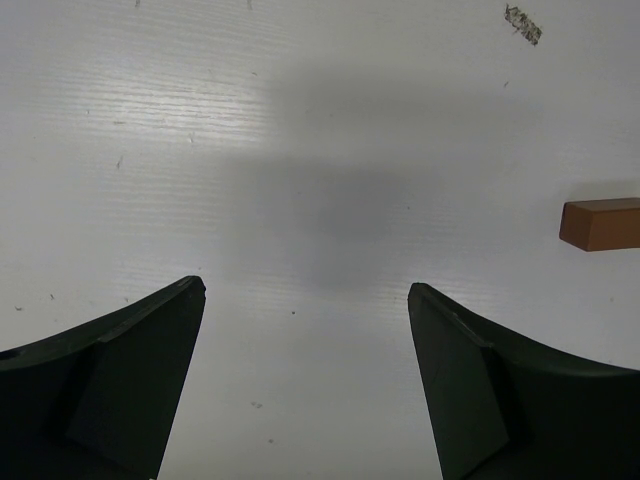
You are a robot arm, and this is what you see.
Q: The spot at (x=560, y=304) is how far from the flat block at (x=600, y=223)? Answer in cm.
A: 8.2 centimetres
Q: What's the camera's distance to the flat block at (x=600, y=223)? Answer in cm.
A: 26.9 centimetres
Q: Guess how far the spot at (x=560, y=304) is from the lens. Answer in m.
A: 0.319 metres
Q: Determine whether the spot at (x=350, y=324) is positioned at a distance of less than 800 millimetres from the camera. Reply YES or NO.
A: YES
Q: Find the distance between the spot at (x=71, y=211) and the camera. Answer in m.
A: 0.261 metres
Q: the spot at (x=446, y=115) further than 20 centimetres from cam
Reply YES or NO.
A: YES
